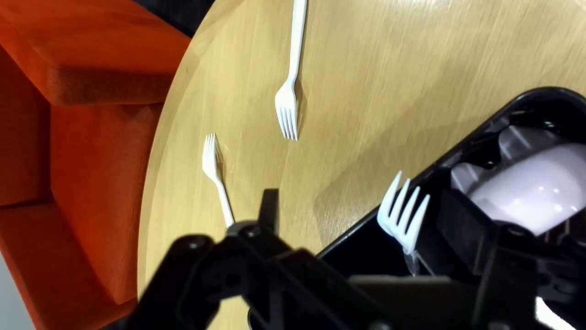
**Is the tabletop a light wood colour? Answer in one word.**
Yes

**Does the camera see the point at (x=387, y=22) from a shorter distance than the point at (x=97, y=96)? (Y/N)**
Y

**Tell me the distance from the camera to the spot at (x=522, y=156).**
approximately 15.1 centimeters

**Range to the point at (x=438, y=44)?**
approximately 24.1 centimeters

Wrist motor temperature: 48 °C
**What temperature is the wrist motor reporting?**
The wrist motor is reporting 48 °C.

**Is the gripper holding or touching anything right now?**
The black gripper doesn't appear to be gripping anything, though a white fork is close to it.

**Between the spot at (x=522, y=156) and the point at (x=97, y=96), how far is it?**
approximately 68.2 centimeters

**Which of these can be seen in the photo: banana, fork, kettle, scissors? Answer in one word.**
Fork

